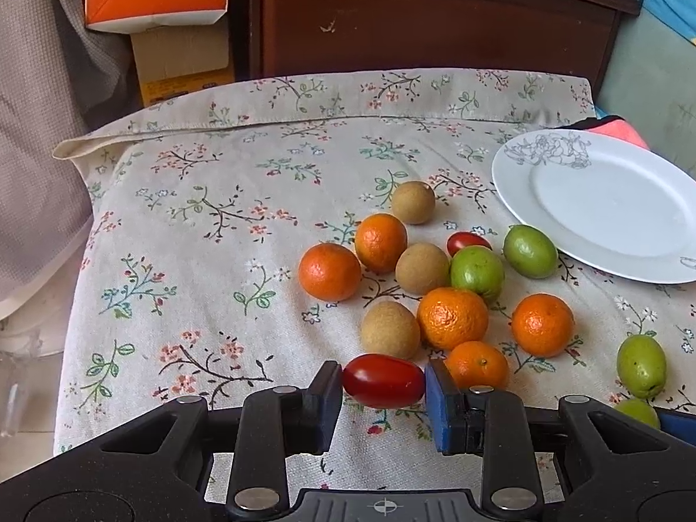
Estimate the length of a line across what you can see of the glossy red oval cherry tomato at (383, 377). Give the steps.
Physical size: about 1.9 cm
Edges: (383, 355), (383, 408)
Size in the image = 408 - 355 = 53 px
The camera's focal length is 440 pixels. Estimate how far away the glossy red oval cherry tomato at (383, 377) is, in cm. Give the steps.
Depth = focal length * physical size / size in the image = 440 * 1.9 / 53 = 15.8 cm
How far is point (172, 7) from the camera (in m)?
0.374
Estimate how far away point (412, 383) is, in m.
0.145
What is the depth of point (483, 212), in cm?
29.8
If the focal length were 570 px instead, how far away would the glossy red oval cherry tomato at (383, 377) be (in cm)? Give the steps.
Depth = focal length * physical size / size in the image = 570 * 1.9 / 53 = 20.4 cm
